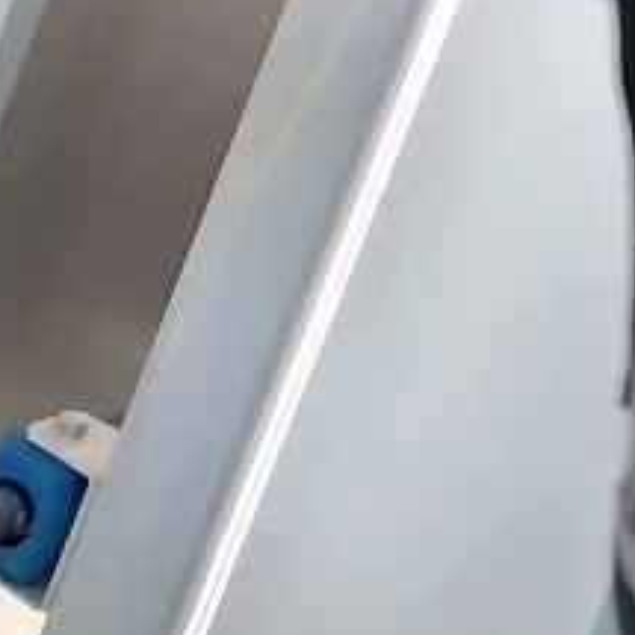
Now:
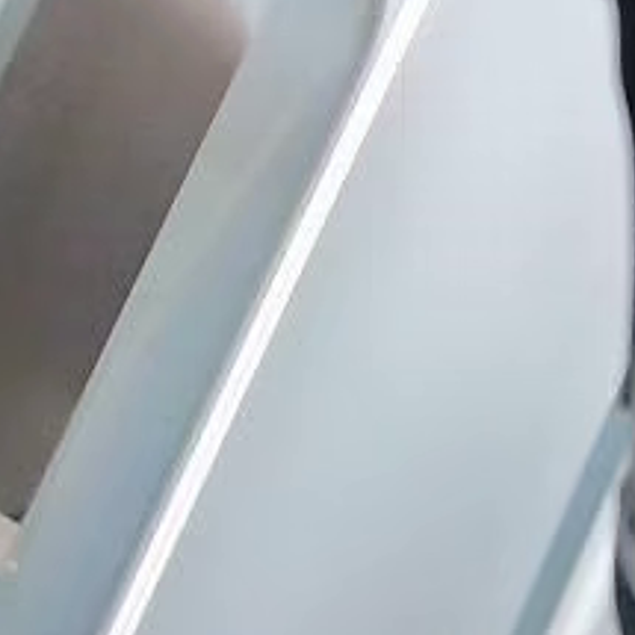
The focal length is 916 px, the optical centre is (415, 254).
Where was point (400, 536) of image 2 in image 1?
[511, 421]
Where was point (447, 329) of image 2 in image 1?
[549, 207]
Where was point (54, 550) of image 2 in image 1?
[156, 454]
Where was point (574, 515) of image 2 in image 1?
out of view
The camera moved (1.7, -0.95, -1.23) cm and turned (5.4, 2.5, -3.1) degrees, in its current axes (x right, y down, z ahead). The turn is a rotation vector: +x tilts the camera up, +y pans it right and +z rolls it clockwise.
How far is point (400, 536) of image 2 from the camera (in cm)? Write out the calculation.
Same point in image 1: (511, 421)
Lens distortion: small
With the camera's turn undone = (511, 421) rotated by (-5.4, -2.5, 3.1) degrees = (461, 515)
Parallax in x = 461 - 400 = 61 px
Pixels from centre = 461 - 415 = 46 px
Depth = (focal length * move right - pixels from centre * move ahead) / parallax = (916 * 1.7 - 46 * (-1.23)) / 61 = (1557.2 - (-56.58)) / 61 = 1613.78 / 61 = 26.5 cm
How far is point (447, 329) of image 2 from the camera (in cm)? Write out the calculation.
Same point in image 1: (549, 207)
Lens distortion: small
With the camera's turn undone = (549, 207) rotated by (-5.4, -2.5, 3.1) degrees = (508, 300)
Parallax in x = 508 - 447 = 61 px
Pixels from centre = 508 - 415 = 93 px
Depth = (focal length * move right - pixels from centre * move ahead) / parallax = (916 * 1.7 - 93 * (-1.23)) / 61 = (1557.2 - (-114.39)) / 61 = 1671.59 / 61 = 27.4 cm
